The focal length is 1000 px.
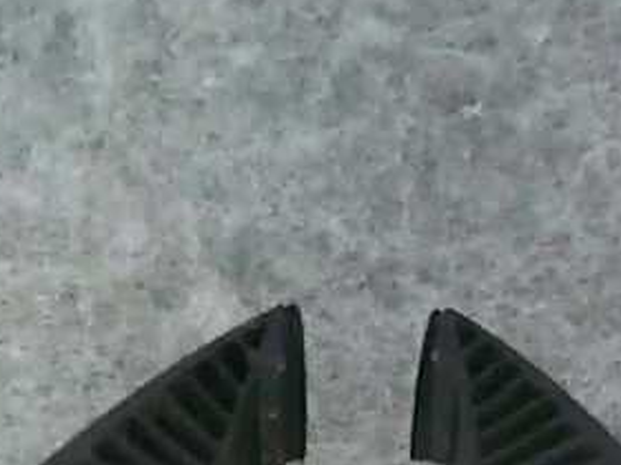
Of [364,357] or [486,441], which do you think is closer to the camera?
[486,441]

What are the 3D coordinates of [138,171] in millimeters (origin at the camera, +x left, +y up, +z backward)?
(26, 9, -151)

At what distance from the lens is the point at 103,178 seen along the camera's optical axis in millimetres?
152

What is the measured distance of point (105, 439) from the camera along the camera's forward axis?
10.4 centimetres

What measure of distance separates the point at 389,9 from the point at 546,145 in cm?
3.1

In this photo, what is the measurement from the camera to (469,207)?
0.498ft

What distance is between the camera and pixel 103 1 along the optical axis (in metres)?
0.148

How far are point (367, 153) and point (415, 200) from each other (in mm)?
10

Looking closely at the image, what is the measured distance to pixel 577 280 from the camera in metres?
0.153

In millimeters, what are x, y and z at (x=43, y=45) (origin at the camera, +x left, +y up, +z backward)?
(40, 28, -149)

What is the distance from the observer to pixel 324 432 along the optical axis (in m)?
0.156

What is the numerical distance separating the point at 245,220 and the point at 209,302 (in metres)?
0.014

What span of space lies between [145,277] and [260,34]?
4.1 cm

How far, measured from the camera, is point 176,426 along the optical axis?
109 mm

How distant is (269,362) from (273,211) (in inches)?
1.51

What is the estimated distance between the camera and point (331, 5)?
0.483 feet

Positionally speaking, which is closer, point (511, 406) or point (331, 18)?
point (511, 406)

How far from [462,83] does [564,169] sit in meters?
0.020

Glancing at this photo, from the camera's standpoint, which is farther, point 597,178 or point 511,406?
point 597,178

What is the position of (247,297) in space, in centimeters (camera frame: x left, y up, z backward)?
(1.0, -1.0, -15.4)

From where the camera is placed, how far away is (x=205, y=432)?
0.359 feet
